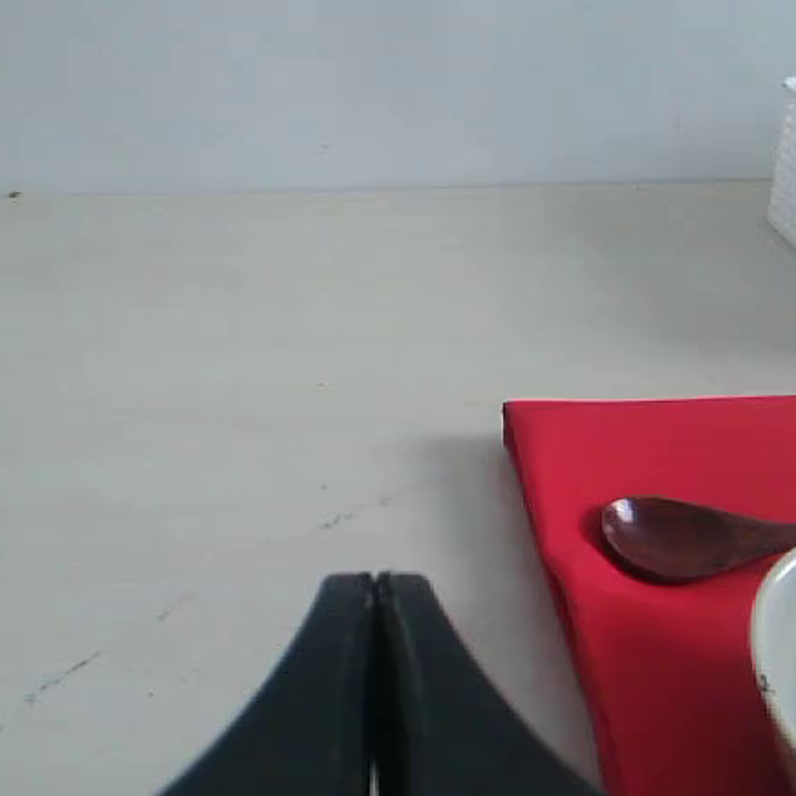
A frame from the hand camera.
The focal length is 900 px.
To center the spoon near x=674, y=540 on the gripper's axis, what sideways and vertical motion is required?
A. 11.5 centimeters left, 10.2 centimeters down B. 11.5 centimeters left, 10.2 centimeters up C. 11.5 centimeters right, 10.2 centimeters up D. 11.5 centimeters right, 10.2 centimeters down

D

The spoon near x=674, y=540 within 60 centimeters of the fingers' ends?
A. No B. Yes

B

